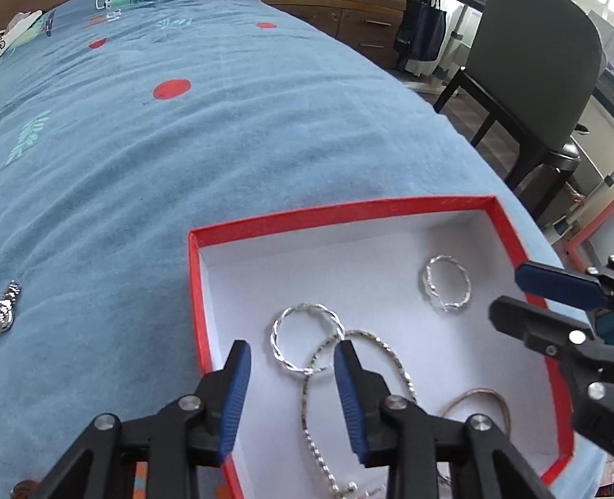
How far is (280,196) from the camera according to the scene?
0.641 ft

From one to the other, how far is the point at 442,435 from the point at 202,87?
0.339 m

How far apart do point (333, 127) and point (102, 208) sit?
0.652ft

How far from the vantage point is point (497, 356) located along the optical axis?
156 mm

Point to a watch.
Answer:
(4, 311)

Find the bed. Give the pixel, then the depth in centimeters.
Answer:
(202, 143), 21.4 centimeters

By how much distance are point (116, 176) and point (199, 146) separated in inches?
2.83

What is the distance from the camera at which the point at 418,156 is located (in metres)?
0.243

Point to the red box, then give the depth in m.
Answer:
(198,285), 0.124 m

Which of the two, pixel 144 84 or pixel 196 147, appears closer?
pixel 196 147

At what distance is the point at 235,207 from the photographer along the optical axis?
187 mm

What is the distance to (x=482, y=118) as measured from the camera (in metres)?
1.403

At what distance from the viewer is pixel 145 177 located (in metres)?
0.191

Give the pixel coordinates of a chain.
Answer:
(324, 467)

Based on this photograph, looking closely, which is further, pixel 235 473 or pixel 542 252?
pixel 542 252

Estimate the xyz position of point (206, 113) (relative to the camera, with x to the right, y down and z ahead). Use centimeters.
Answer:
(-9.0, -12.6, 23.5)

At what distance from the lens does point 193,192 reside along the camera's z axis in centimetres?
18.9

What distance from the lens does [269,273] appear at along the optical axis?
6.38 inches

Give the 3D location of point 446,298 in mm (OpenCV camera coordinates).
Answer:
(91, 31, 173)

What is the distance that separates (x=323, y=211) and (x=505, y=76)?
0.855m

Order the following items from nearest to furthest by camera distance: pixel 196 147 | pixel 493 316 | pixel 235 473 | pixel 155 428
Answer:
pixel 155 428, pixel 235 473, pixel 493 316, pixel 196 147
